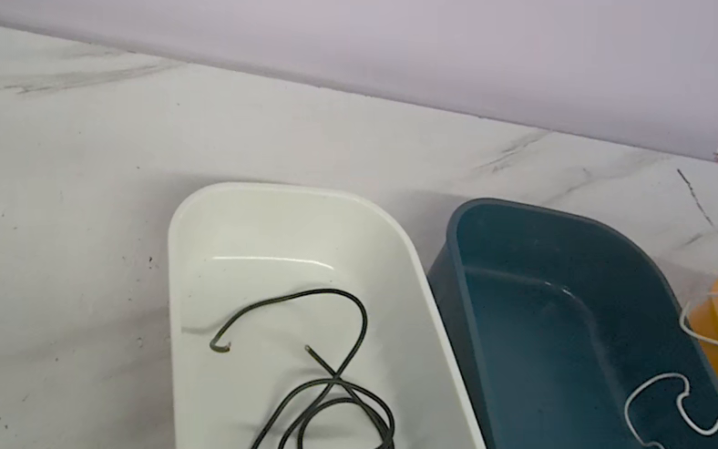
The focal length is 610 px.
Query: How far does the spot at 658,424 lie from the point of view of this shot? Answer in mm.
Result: 471 mm, roughly.
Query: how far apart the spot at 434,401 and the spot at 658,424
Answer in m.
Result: Straight line: 0.177 m.
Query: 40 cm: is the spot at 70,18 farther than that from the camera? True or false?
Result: True.
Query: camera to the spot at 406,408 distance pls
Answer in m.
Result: The spot at 406,408 sits about 0.402 m away.
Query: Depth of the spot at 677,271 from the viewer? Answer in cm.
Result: Depth: 61.9 cm.
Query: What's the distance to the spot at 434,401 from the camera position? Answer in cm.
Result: Approximately 38.2 cm.
